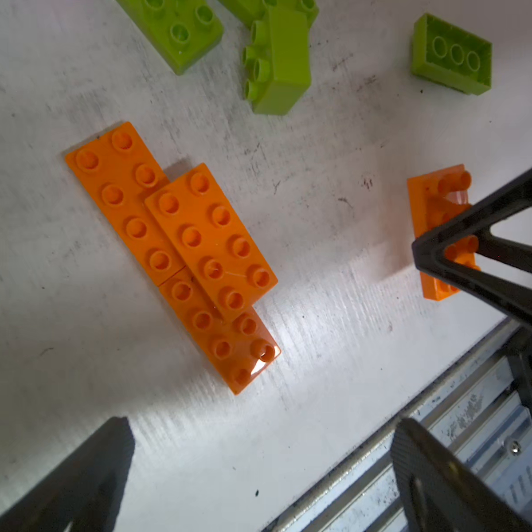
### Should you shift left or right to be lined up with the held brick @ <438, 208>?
right

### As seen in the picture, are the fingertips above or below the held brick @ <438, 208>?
below

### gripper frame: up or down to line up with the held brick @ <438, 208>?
up

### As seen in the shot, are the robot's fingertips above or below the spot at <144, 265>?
below

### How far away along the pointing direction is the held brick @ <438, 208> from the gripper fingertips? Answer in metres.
roughly 0.106 m

